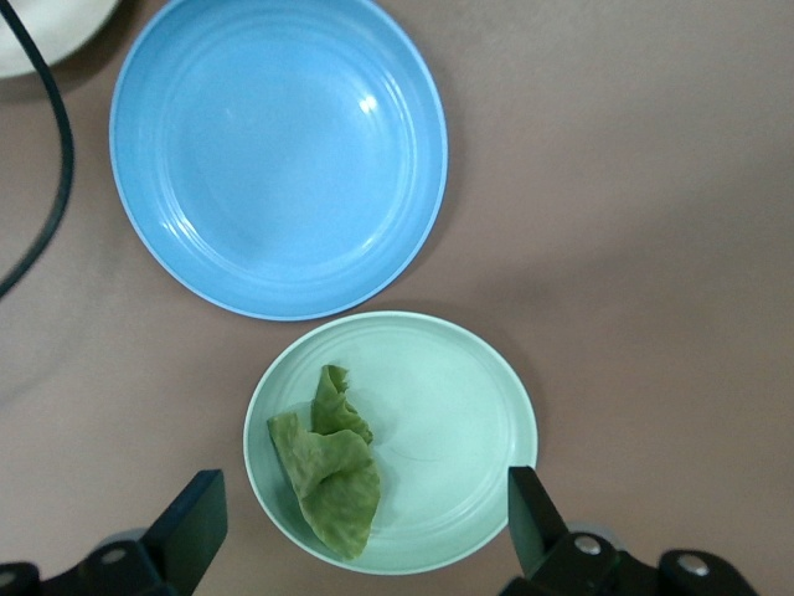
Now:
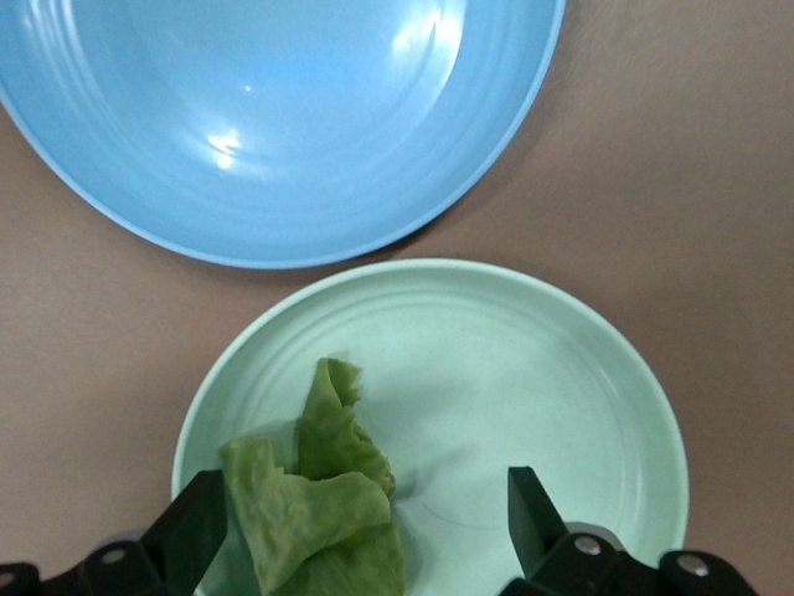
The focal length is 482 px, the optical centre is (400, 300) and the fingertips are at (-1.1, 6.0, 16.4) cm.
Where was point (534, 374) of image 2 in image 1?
[450, 369]
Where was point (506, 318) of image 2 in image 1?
[431, 337]
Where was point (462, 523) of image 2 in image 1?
[414, 458]
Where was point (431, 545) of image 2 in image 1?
[396, 471]
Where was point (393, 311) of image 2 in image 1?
[365, 336]
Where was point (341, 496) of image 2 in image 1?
[340, 443]
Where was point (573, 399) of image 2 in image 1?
[474, 382]
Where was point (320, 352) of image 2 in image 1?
[323, 361]
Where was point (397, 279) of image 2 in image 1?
[366, 321]
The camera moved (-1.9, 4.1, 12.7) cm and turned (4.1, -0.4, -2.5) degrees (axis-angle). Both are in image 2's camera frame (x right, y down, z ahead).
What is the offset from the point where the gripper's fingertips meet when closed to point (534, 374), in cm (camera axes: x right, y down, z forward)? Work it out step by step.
Same point in image 1: (450, 369)
Lens distortion: small
Without the rotation = (450, 369) rotated by (-4.1, 0.4, 2.5) degrees = (450, 407)
Shift in x = 450 - 534 = -84 px
Pixels from centre = 450 - 400 = 50 px
Depth = (focal length * move right - pixels from centre * move ahead) / shift = (482 * (-1.9) - 50 * 12.7) / (-84) = (-915.8 - 635) / (-84) = -1550.8 / (-84) = 18.5 cm
Right of the camera = (x - centre x) * depth / focal length = (534 - 400) * 18.5 / 482 = 5.1 cm
Down from the camera = (y - centre y) * depth / focal length = (374 - 300) * 18.5 / 482 = 2.8 cm
From the fingertips = (right, down, depth) - fingertips = (5.1, 2.8, 18.5) - (-1.1, 6.0, 16.4) = (6.2, -3.2, 2.1) cm
Would closing now pinch that exact spot? no
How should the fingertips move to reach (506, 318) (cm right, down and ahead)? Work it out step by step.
Same point in image 1: (431, 337)
Lens distortion: small
Without the rotation = (431, 337) rotated by (-4.1, 0.4, 2.5) degrees = (432, 373)
Shift in x = 432 - 506 = -74 px
Pixels from centre = 432 - 400 = 32 px
Depth = (focal length * move right - pixels from centre * move ahead) / shift = (482 * (-1.9) - 32 * 12.7) / (-74) = (-915.8 - 406.4) / (-74) = -1322.2 / (-74) = 17.9 cm
Right of the camera = (x - centre x) * depth / focal length = (506 - 400) * 17.9 / 482 = 3.9 cm
Down from the camera = (y - centre y) * depth / focal length = (318 - 300) * 17.9 / 482 = 0.7 cm
From the fingertips = (right, down, depth) - fingertips = (3.9, 0.7, 17.9) - (-1.1, 6.0, 16.4) = (5.0, -5.3, 1.5) cm
Would closing now pinch that exact spot? no
